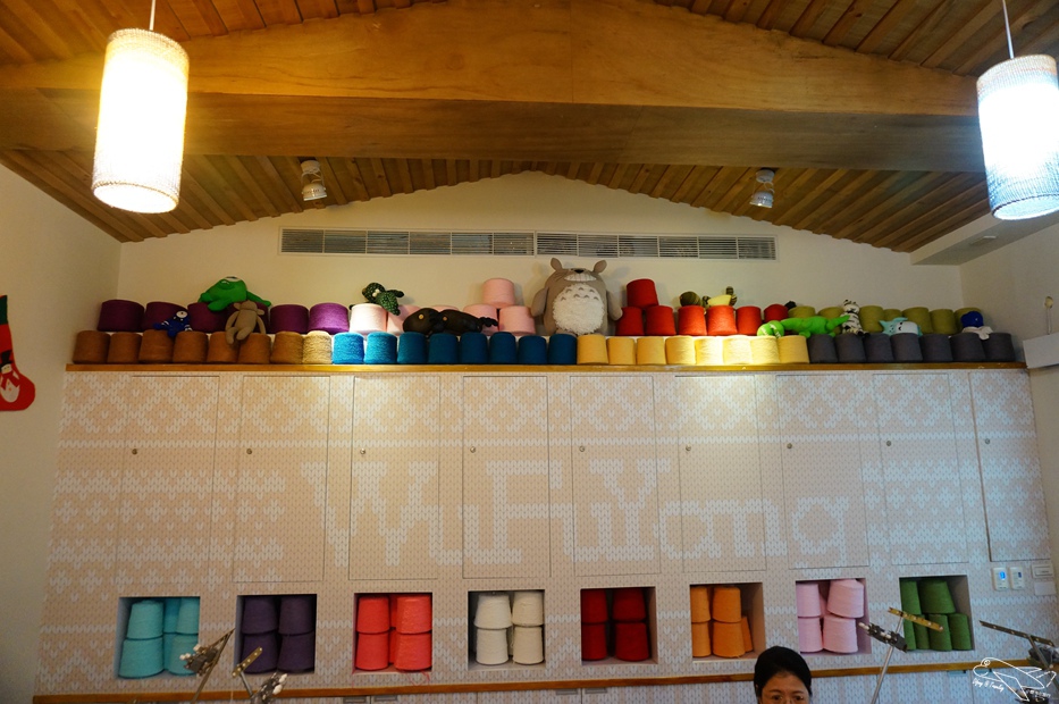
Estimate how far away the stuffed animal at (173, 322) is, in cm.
374.4
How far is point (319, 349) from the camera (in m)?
3.787
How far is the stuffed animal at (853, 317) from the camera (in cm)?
398.8
